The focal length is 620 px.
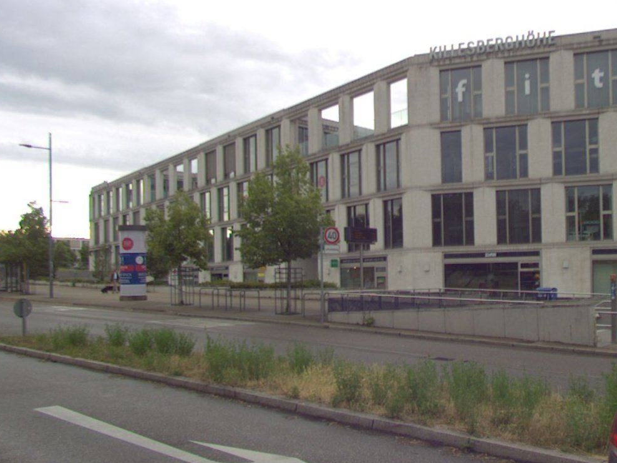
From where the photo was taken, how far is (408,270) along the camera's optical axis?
40.2 meters

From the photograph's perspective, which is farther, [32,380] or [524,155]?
[524,155]

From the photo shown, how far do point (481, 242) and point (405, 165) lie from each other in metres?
7.17

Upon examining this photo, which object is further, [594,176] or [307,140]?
[307,140]

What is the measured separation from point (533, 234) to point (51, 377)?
32668 mm

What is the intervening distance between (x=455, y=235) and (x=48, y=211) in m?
26.5

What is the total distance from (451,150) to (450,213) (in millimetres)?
5501

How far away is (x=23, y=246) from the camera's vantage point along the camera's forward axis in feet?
156

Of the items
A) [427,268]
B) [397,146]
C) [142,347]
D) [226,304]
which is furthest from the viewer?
[397,146]

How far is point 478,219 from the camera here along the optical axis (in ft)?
126

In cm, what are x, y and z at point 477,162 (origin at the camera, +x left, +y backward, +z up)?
(-1074, -3865, 429)

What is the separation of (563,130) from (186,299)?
2497 centimetres

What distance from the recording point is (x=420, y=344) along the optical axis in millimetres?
16004

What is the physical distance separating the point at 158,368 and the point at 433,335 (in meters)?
9.78

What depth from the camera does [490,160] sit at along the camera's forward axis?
46610 millimetres

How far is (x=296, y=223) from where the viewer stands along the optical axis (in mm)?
25217

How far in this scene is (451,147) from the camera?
43.0 meters

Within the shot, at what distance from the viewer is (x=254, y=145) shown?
193 feet

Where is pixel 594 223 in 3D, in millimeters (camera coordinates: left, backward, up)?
(-17196, -35667, 551)

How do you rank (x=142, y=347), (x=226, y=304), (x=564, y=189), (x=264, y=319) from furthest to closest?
(x=564, y=189) → (x=226, y=304) → (x=264, y=319) → (x=142, y=347)

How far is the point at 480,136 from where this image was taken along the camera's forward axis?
3874 cm

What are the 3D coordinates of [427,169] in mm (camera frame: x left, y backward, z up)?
(-7788, -39983, 3946)

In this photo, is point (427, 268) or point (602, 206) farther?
point (427, 268)
